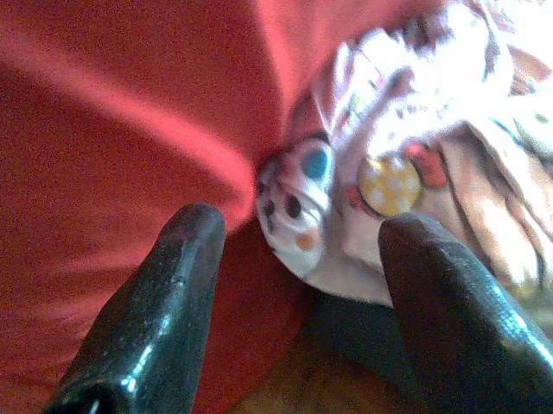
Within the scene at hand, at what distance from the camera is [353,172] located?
0.31 m

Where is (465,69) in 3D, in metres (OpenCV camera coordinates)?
(0.205, -0.148, 0.366)

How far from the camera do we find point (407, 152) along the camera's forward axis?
0.31m

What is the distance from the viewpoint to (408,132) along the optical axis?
0.32 meters

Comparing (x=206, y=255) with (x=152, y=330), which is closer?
(x=152, y=330)

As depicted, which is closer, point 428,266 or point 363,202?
point 428,266

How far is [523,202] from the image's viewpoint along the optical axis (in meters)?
0.29

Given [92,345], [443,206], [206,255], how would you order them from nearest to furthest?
[92,345] → [206,255] → [443,206]

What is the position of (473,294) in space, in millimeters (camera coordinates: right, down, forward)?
(36, 16, 61)

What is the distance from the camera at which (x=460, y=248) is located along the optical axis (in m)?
0.07

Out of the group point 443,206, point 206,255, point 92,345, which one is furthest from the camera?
point 443,206

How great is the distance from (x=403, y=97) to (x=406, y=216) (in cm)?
28.2

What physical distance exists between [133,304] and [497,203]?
0.31 meters

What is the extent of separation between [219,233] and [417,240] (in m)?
0.05

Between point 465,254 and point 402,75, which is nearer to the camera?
point 465,254

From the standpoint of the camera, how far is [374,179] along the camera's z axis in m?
0.31

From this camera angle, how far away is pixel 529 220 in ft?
0.92

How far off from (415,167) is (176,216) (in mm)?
267

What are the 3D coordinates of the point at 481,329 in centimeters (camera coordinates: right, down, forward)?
(3.5, 2.1, 5.7)

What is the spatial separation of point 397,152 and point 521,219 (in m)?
0.12

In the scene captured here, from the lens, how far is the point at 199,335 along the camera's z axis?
0.236ft

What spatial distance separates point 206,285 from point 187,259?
11 mm

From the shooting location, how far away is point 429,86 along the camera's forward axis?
346 mm
